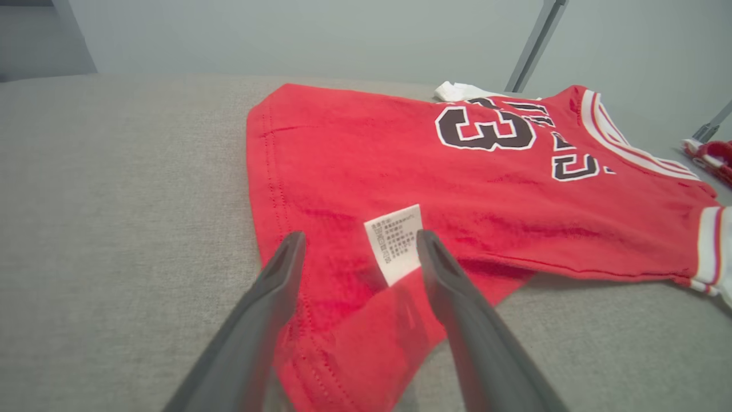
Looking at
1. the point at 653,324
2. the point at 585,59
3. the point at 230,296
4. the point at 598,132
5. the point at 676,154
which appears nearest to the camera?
the point at 230,296

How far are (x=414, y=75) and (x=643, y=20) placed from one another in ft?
2.006

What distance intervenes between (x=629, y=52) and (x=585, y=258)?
924 millimetres

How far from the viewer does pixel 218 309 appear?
12.9 cm

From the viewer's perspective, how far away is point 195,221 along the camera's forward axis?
159 millimetres

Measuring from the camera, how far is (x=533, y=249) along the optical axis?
169mm

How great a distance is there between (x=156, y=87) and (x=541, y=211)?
0.352 metres

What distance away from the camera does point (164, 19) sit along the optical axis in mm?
514

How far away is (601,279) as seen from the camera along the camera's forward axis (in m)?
0.173

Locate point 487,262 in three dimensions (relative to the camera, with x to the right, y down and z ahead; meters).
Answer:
(0.070, 0.036, 0.160)

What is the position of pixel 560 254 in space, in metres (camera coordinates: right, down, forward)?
(0.118, 0.033, 0.169)

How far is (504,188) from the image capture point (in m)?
0.195

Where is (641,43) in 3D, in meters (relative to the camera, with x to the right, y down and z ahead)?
(0.748, -0.421, 0.718)

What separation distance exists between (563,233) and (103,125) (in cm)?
34.3

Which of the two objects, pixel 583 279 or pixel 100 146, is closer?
pixel 583 279

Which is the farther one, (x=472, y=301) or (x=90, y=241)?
(x=90, y=241)

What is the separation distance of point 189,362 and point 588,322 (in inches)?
7.90

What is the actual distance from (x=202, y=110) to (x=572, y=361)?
0.316 metres

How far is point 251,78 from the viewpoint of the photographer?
0.320m

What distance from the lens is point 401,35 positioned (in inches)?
24.20

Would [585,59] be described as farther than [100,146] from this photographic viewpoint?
Yes

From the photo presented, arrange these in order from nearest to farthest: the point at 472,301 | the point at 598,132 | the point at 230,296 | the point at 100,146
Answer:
the point at 472,301, the point at 230,296, the point at 100,146, the point at 598,132

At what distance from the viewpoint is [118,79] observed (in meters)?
0.280
